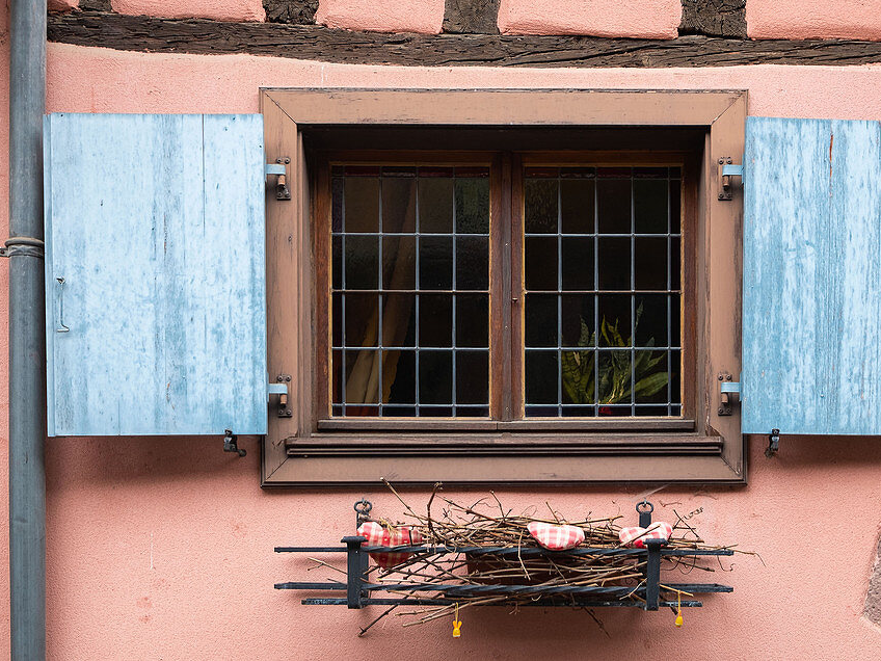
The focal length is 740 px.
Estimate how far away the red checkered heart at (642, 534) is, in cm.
228.3
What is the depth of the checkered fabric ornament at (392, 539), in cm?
236.1
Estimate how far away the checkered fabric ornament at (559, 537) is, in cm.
219.1
